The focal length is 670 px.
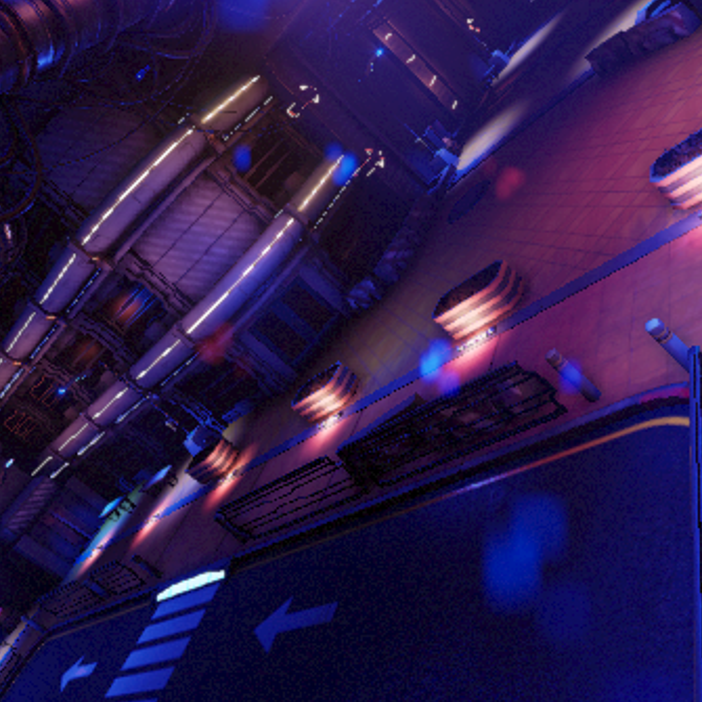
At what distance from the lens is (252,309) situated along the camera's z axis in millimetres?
24078

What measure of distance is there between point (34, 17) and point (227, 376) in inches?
682

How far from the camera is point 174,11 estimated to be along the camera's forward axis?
79.9ft

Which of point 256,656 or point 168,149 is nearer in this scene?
point 256,656

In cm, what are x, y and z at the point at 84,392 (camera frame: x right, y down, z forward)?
(-1207, 163, 3189)

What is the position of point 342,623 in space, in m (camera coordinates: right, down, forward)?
(-0.10, 4.63, 12.62)

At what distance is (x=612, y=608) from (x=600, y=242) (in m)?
8.01

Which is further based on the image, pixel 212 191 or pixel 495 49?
pixel 495 49

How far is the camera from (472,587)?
10.4 metres

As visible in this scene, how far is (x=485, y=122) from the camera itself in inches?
1238

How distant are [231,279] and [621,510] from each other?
17.0 meters

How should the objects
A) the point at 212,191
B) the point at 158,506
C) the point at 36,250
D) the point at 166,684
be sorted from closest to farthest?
the point at 166,684 < the point at 212,191 < the point at 36,250 < the point at 158,506

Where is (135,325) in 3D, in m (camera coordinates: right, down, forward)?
(-8.67, -1.23, 27.75)

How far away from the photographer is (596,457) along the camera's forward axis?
32.7 feet

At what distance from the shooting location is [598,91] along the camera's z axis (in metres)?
20.7

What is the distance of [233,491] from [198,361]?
5.82 metres

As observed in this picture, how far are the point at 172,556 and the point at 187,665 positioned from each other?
255 inches

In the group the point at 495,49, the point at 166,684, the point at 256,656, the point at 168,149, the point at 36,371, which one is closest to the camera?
the point at 256,656

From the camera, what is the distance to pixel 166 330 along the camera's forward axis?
2666 cm

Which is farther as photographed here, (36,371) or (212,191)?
(36,371)

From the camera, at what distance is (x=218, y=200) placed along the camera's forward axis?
24.0 meters

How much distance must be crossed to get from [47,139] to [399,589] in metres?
18.9

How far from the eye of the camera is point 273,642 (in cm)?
1421
